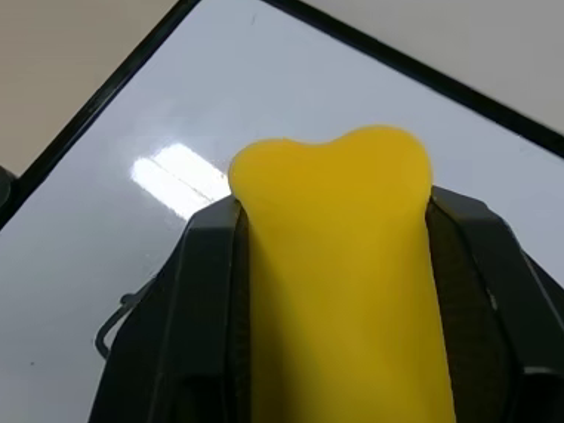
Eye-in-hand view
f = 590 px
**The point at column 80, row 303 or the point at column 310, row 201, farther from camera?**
the point at column 80, row 303

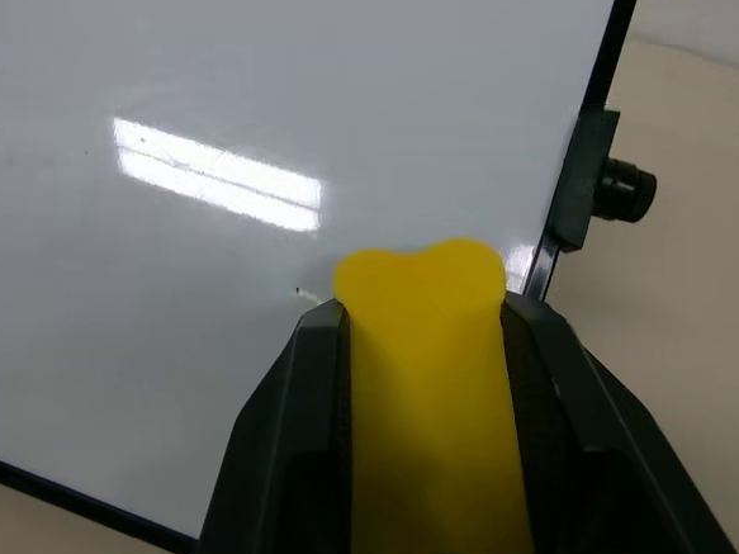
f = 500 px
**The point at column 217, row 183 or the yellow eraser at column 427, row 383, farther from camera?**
the point at column 217, row 183

